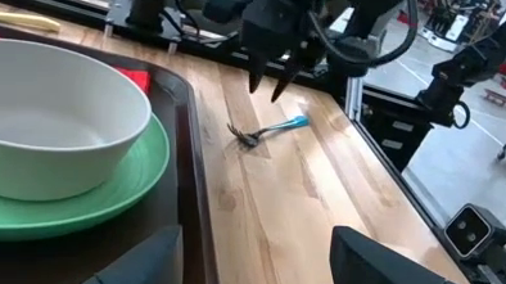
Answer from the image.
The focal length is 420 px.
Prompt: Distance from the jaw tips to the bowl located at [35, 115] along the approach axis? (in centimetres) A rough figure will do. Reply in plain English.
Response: 29cm.

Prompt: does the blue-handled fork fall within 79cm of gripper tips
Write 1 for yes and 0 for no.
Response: 1

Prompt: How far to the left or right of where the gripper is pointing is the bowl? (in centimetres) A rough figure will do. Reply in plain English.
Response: Probably 19cm left.

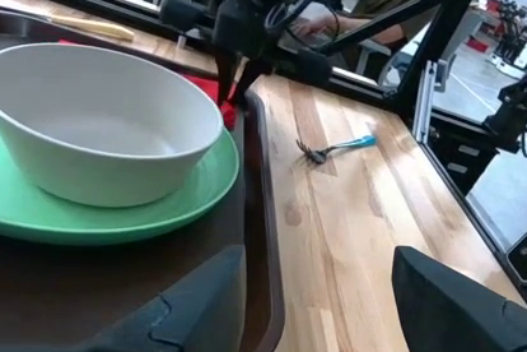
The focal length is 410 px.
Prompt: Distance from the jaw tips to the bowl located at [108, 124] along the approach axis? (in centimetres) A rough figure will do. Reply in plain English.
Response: 29cm.

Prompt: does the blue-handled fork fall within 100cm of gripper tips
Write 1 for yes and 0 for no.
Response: 1

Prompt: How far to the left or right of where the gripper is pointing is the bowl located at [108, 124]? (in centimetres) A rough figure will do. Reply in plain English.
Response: Probably 18cm left.

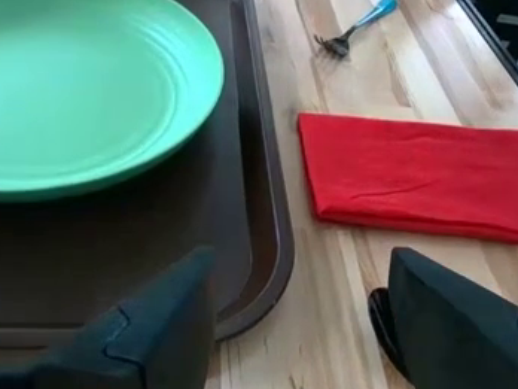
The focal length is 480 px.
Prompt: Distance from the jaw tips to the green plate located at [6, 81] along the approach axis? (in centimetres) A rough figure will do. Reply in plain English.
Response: 26cm.

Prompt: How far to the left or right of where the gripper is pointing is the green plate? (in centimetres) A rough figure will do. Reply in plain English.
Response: Probably 20cm left.

